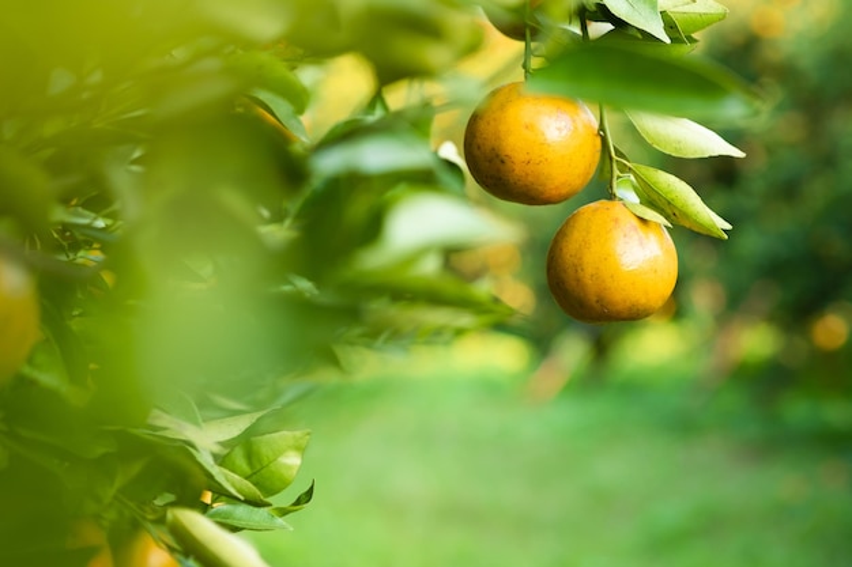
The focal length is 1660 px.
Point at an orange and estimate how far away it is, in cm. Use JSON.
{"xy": [610, 264], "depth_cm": 86.3}
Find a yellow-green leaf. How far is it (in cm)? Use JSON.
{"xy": [677, 201], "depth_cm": 84.4}
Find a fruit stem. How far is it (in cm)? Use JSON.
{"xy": [609, 151], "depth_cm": 88.1}
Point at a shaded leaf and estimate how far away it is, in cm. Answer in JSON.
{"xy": [681, 136], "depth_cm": 86.5}
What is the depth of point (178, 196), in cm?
54.5
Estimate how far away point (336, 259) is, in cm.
57.8
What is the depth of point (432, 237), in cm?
58.1
